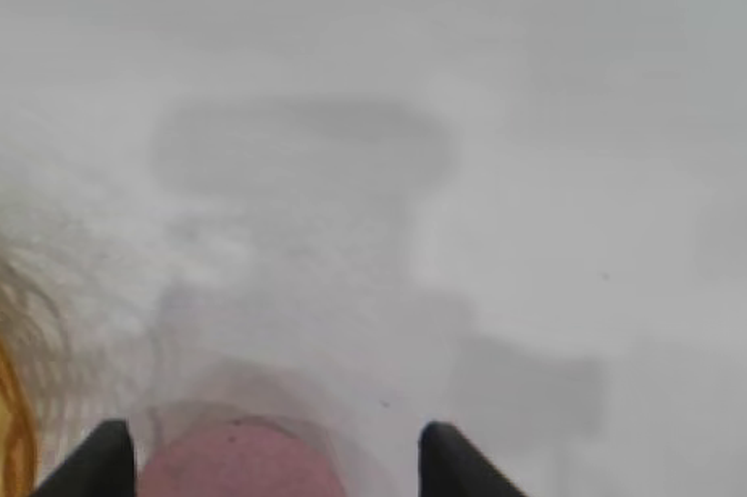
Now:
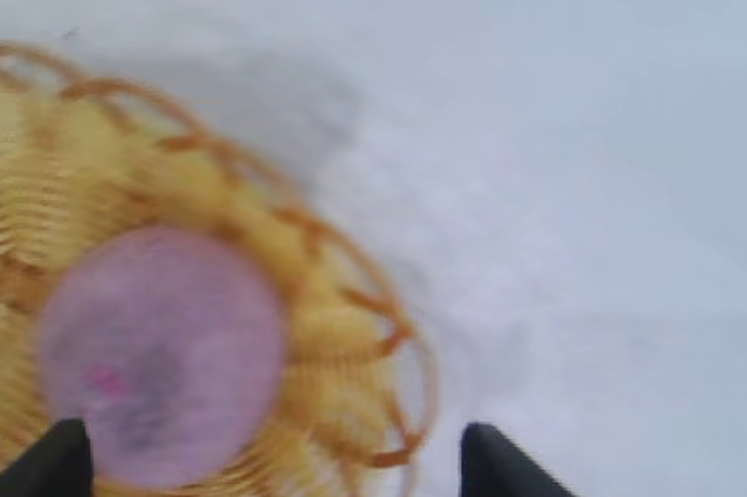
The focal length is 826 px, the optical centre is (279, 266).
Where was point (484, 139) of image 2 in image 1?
[88, 109]
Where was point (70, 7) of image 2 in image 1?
out of view
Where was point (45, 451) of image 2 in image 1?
on the gripper
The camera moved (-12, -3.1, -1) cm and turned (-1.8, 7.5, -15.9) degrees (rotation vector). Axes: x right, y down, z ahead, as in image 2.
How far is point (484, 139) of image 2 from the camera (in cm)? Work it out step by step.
In image 1: (88, 109)
Lens distortion: small
Without the rotation = (88, 109) rotated by (1.8, -7.5, 15.9) degrees = (27, 12)
Disparity in x = 27 − 484 = -457 px
Pixels from centre = 27 − 279 = -252 px
Depth = (focal length × move right − pixels from centre × move ahead) ÷ disparity = (826 × (-12) − (-252) × (-1)) ÷ (-457) = (-9912 − 252) ÷ (-457) = -10164 ÷ (-457) = 22.2 cm
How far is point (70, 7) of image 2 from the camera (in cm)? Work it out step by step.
In image 1: out of view, so can't triangulate
Estimated depth ≈ 21.3 cm
